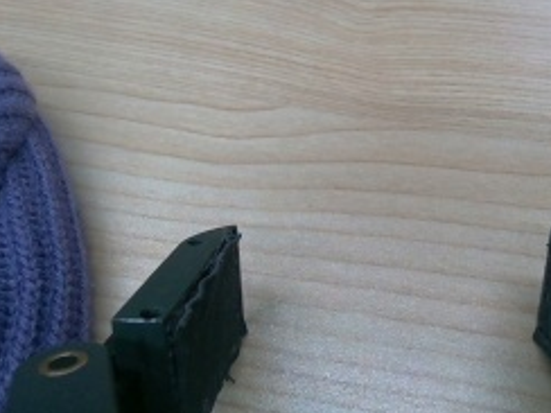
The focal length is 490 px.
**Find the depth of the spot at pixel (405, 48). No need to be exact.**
~15 cm

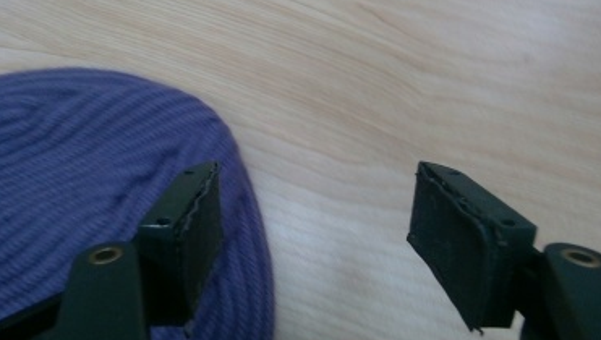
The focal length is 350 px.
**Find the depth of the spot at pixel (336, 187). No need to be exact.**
~16 cm

